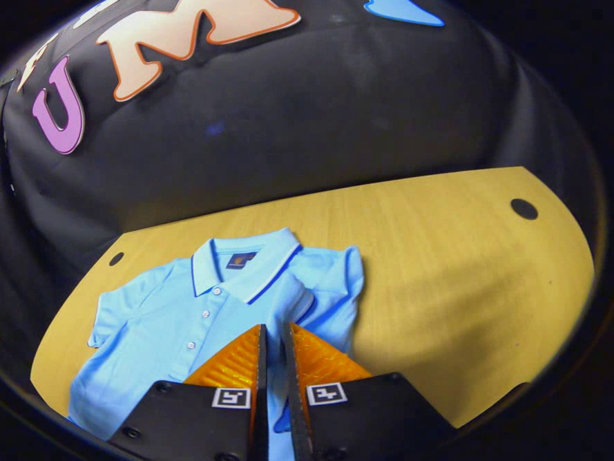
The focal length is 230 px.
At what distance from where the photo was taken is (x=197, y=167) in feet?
1.106

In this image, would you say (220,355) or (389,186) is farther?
(389,186)

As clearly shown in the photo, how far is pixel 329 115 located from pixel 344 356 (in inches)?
12.70

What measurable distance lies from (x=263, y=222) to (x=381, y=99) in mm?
288

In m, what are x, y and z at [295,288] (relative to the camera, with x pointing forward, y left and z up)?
(0.168, 0.008, -0.051)

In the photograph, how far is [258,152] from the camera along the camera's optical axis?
1.062ft

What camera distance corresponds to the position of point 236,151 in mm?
322

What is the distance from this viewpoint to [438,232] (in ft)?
0.766

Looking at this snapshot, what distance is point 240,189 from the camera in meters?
0.371

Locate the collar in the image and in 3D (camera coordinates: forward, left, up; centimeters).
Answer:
(244,266), at (27.5, 8.0, -5.3)

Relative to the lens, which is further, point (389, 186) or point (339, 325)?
point (389, 186)

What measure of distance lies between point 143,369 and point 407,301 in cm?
29.2

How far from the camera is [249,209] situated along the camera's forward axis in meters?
0.388

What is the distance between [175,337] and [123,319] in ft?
0.419

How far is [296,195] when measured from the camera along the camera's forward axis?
38.2 centimetres

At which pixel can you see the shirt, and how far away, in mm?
(161, 314), 224 mm

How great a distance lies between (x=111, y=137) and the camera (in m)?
0.267

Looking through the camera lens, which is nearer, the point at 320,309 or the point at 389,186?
the point at 320,309

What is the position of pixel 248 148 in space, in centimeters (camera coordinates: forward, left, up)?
(31.8, 8.7, 14.7)
